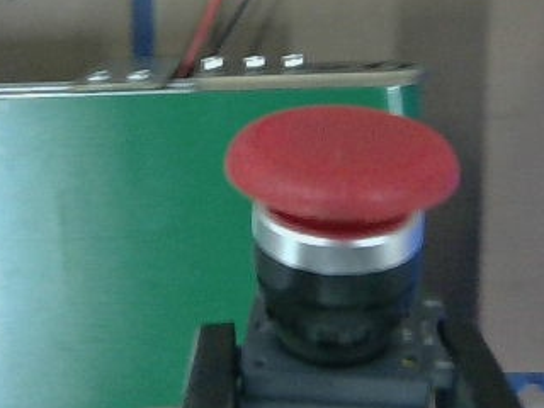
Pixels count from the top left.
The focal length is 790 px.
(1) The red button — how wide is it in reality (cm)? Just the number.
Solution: 4.2
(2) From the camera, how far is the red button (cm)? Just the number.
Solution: 13.7
